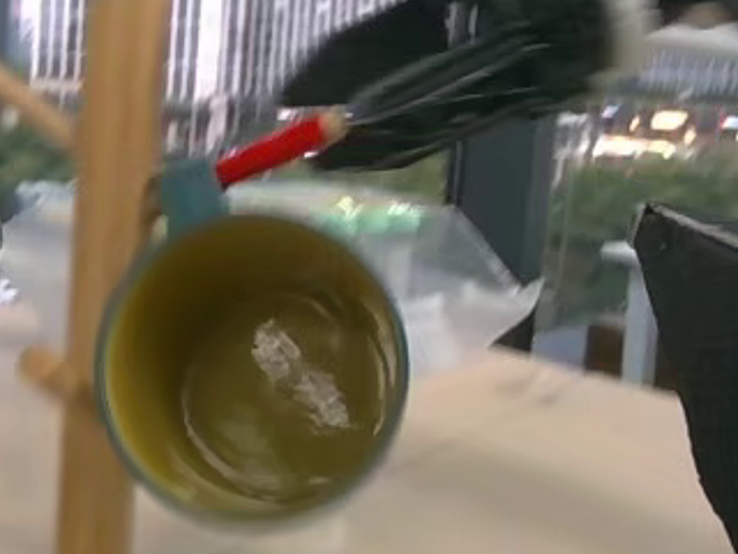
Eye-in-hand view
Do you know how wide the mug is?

8.2 cm.

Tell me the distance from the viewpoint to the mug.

26.7 cm.

